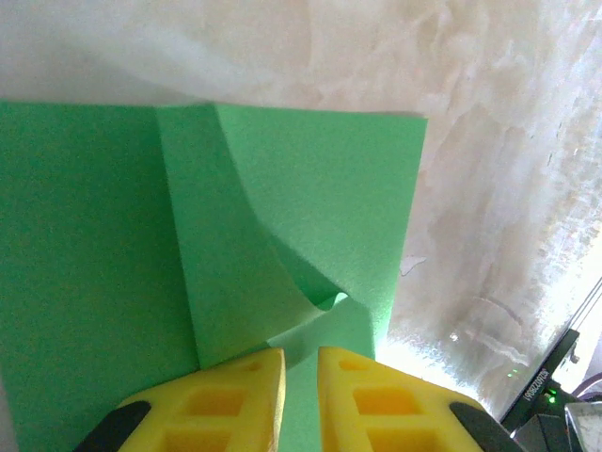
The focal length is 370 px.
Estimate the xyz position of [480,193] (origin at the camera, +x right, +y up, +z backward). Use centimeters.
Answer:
(7.1, 1.4, -14.1)

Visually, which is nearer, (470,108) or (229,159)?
(229,159)

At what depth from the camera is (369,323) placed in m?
0.115

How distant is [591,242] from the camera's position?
0.316 metres

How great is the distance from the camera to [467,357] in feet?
0.632

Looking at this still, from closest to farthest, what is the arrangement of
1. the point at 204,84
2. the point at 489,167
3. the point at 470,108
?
1. the point at 204,84
2. the point at 470,108
3. the point at 489,167

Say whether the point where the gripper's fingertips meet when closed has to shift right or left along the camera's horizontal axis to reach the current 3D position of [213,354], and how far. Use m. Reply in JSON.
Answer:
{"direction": "left", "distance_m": 0.018}

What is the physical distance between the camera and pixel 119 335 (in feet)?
0.208

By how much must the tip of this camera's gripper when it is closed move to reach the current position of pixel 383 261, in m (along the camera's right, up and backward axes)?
(0.025, 0.025, -0.015)

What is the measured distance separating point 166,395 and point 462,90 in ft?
0.367

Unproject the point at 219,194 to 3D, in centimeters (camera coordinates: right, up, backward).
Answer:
(-1.4, 0.6, -6.7)

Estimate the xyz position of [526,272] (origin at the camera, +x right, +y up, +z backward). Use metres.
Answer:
(0.136, -0.025, -0.215)

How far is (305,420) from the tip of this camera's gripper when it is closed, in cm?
2.4

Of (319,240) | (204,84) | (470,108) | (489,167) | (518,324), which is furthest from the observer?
(518,324)

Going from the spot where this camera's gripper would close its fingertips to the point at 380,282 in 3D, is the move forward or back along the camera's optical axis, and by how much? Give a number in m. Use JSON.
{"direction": "forward", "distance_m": 0.018}

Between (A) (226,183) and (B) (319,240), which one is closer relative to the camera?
(A) (226,183)

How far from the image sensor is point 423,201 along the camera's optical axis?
11.6 centimetres

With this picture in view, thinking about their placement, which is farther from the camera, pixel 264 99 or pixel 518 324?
pixel 518 324

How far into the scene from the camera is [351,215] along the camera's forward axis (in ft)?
0.303

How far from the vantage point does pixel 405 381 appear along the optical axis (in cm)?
7.1

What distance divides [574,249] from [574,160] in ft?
0.350

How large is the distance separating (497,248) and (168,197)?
6.28 inches

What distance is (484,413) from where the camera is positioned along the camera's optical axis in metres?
0.061

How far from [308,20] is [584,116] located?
7.84 inches

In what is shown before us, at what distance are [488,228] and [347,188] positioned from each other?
0.321 feet

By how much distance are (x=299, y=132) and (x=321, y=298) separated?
4.3cm

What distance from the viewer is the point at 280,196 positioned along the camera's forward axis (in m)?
0.076
